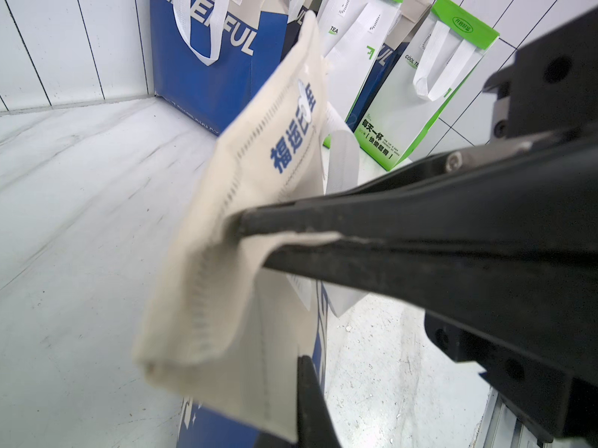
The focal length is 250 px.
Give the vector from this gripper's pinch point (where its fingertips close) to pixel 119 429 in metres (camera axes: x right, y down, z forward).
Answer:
(-0.147, 0.112, 0.110)

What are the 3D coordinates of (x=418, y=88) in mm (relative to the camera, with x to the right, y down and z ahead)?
(215, -230, 467)

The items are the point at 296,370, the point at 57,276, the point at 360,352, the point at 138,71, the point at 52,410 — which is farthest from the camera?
the point at 138,71

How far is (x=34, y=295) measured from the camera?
0.233m

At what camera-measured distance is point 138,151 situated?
372 mm

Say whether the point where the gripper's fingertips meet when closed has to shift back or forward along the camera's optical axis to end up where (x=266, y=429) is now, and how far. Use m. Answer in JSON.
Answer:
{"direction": "back", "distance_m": 0.034}

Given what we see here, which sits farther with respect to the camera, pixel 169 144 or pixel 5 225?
pixel 169 144

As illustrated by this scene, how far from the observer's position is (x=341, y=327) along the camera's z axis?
0.330 m

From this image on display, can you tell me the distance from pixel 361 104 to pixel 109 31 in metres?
0.481

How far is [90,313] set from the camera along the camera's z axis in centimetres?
24.1

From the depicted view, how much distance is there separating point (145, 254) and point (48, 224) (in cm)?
10.7

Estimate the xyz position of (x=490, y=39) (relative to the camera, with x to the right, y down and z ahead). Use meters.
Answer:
(0.300, -0.272, 0.410)

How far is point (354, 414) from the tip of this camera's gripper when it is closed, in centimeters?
24.2

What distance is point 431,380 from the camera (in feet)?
1.092

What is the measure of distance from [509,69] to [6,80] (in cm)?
58.1

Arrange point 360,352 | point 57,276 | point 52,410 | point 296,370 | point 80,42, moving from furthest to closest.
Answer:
point 80,42, point 360,352, point 57,276, point 52,410, point 296,370

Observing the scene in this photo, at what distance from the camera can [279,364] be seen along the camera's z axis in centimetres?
7.3

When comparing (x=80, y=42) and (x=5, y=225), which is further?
(x=80, y=42)

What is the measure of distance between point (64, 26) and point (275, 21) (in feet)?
1.020

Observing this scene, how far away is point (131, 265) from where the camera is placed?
279mm

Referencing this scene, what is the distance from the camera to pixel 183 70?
1.314 ft

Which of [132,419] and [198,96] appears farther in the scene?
[198,96]

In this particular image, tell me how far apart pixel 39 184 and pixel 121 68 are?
0.258 metres

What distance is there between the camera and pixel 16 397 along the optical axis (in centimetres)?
19.3

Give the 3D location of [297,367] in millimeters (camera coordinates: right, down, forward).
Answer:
(-1, 46, 86)

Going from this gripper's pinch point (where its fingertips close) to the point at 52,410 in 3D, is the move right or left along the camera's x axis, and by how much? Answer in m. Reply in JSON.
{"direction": "left", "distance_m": 0.198}

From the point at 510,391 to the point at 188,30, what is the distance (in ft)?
1.576
